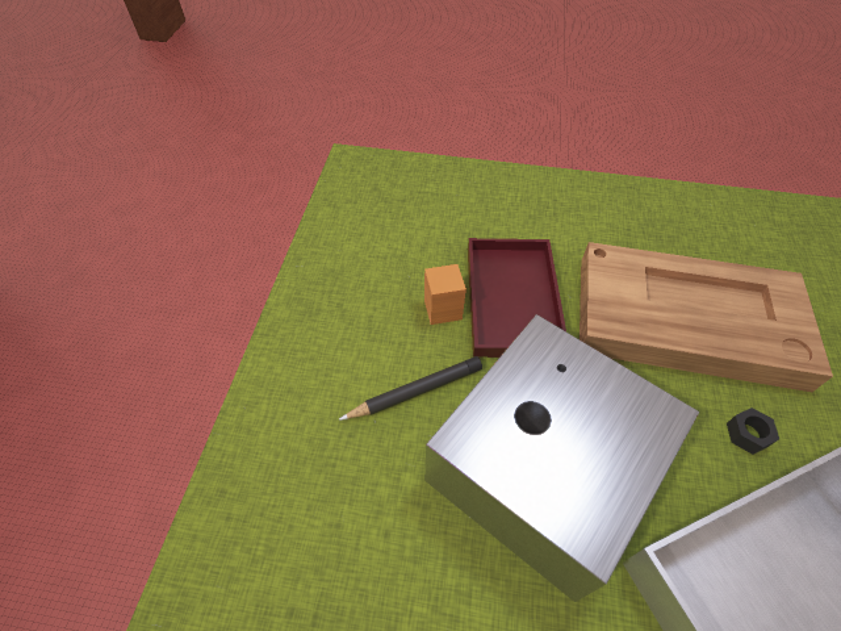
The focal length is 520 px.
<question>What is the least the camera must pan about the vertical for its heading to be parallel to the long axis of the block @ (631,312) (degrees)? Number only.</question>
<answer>79</answer>
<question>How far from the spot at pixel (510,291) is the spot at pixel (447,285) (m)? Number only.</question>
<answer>0.090</answer>
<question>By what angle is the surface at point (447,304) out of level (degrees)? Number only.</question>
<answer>90</answer>
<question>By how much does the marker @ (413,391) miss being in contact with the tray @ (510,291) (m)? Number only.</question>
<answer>0.005</answer>
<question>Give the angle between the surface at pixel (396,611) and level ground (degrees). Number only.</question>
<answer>0</answer>
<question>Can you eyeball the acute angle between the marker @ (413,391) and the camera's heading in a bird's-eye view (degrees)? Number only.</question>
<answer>65</answer>
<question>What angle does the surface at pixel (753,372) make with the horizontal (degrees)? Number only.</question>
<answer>90</answer>
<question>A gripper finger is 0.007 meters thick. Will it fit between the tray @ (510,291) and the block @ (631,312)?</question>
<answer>Yes.</answer>
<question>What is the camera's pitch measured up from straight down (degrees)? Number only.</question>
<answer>36</answer>
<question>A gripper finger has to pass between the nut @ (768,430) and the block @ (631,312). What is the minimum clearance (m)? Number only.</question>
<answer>0.038</answer>
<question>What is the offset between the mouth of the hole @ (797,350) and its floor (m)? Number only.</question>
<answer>0.004</answer>
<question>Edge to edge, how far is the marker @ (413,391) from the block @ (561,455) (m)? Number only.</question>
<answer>0.023</answer>
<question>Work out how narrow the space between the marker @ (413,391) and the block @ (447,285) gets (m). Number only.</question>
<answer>0.050</answer>
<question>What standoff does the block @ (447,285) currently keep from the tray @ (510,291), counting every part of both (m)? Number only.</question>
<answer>0.009</answer>
